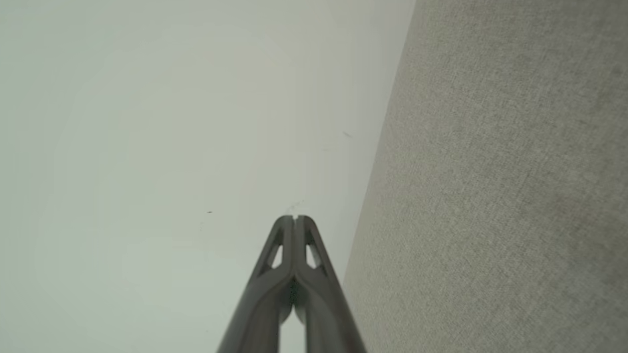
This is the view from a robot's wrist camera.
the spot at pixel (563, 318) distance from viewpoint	5.6 in
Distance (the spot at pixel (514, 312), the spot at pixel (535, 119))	3.9 in
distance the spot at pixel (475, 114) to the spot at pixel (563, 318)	5.0 in
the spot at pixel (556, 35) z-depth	6.2 in
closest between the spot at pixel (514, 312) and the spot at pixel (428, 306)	The spot at pixel (514, 312)
